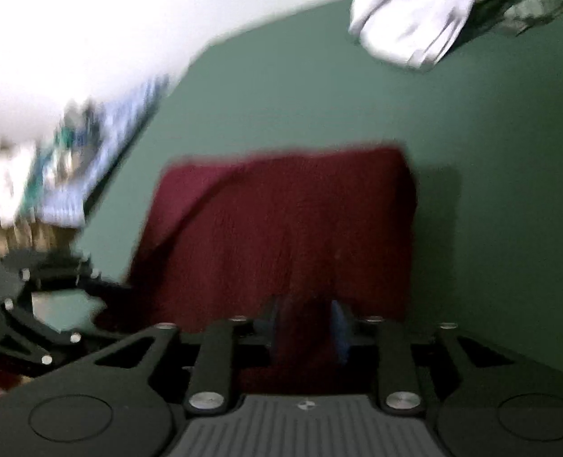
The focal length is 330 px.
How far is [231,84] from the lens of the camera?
0.55 metres

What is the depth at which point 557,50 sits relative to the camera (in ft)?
0.85

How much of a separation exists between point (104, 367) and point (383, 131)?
31.5cm

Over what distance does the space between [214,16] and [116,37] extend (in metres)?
0.31

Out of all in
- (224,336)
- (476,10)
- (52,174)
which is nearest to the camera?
(224,336)

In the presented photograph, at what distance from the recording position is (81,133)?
829 millimetres

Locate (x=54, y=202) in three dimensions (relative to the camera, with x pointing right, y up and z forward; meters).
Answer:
(-0.614, 0.068, 0.751)

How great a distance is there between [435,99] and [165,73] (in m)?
0.74

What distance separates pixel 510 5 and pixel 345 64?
0.25 m

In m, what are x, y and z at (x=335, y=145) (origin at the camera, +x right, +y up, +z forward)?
(0.054, 0.086, 0.335)

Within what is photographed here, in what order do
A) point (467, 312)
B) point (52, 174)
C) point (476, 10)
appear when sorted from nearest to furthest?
point (467, 312) < point (476, 10) < point (52, 174)

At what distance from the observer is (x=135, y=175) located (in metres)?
0.55

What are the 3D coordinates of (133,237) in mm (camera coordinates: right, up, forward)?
(-207, -12, 433)

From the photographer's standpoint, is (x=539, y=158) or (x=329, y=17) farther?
(x=329, y=17)

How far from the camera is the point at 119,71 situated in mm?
813

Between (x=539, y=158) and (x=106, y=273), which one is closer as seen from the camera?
(x=539, y=158)

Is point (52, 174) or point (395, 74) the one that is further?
point (52, 174)

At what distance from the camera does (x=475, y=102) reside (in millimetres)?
279

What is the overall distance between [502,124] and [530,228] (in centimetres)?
11.8

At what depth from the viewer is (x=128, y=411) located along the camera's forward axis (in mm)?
53

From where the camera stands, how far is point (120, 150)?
29.76 inches

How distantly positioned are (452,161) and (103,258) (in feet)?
1.54

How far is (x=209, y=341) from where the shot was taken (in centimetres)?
8.3
